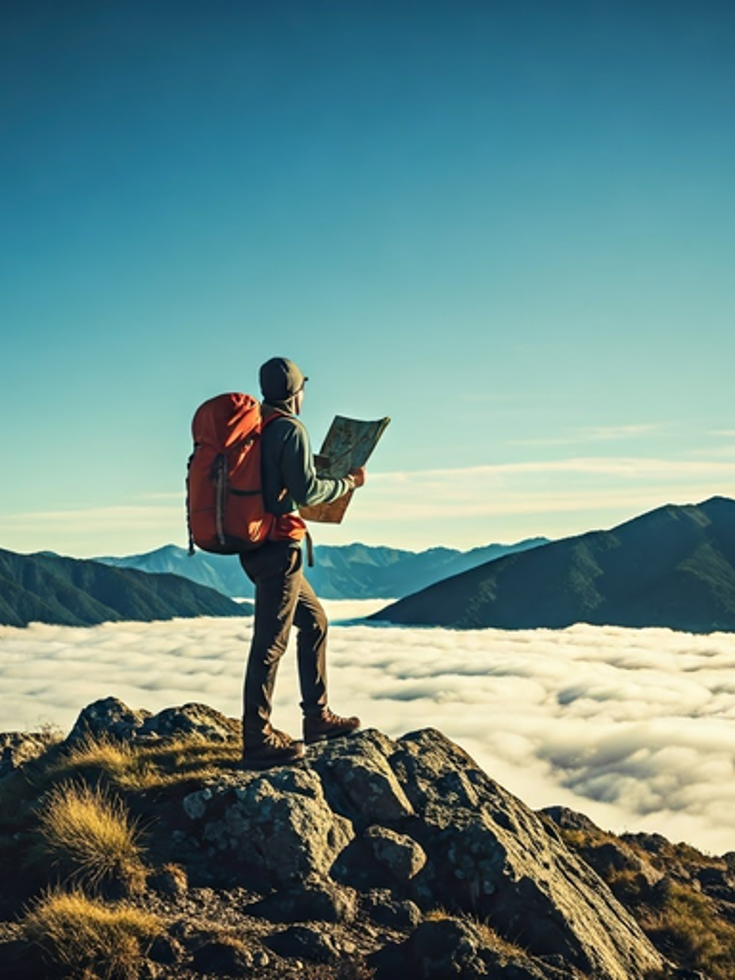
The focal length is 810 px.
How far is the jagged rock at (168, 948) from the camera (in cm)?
542.6
